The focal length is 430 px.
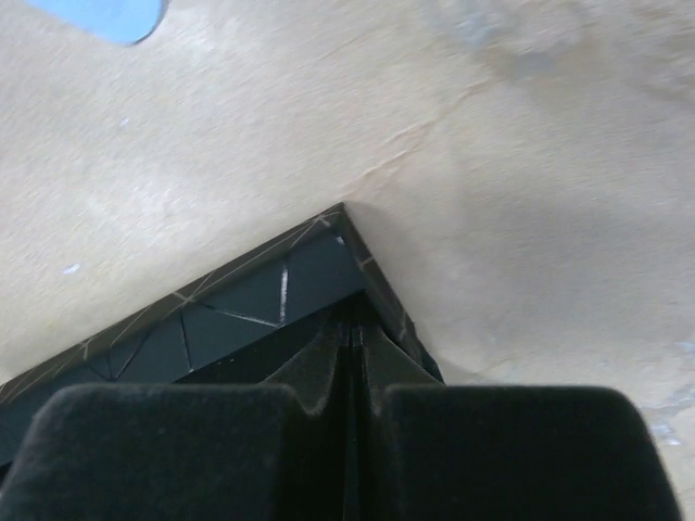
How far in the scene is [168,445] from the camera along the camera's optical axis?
32 millimetres

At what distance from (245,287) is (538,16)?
0.370 feet

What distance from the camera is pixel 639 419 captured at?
1.32 inches

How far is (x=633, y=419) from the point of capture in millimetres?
33

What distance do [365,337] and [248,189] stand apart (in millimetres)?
63

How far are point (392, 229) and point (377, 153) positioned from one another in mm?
25

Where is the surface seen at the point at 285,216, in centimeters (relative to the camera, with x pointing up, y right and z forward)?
(1.6, -2.3, 14.1)

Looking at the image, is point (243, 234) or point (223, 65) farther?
point (243, 234)

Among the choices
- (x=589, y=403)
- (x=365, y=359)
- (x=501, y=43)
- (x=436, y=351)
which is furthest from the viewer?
(x=436, y=351)

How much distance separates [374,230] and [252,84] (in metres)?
0.058

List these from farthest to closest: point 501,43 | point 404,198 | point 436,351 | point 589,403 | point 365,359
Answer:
point 436,351 > point 404,198 > point 501,43 > point 365,359 > point 589,403

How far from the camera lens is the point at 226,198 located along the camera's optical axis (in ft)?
0.454

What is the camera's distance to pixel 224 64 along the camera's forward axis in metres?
0.121

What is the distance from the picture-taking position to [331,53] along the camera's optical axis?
119 millimetres

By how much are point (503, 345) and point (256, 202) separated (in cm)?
10.4

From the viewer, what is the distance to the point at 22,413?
15.4 centimetres

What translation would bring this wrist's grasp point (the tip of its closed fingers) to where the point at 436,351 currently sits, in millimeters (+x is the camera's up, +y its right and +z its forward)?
(-17, 32, 13)

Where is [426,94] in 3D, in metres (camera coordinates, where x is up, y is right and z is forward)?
(0.050, 0.021, 0.123)

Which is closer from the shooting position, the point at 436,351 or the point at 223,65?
the point at 223,65

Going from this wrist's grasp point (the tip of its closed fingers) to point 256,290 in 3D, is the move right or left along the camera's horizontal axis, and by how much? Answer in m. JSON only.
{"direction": "left", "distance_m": 0.029}

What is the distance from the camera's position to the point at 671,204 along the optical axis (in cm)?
13.5

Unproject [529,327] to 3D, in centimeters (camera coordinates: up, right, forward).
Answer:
(-2.3, 6.4, 15.7)

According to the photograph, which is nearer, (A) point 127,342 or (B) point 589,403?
(B) point 589,403

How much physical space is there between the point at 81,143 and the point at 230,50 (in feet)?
0.186

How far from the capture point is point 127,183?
0.451 feet

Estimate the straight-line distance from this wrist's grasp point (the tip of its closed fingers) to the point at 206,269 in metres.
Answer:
0.053

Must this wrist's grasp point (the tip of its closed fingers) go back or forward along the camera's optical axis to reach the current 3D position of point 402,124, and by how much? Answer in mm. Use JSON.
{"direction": "back", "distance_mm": 23}
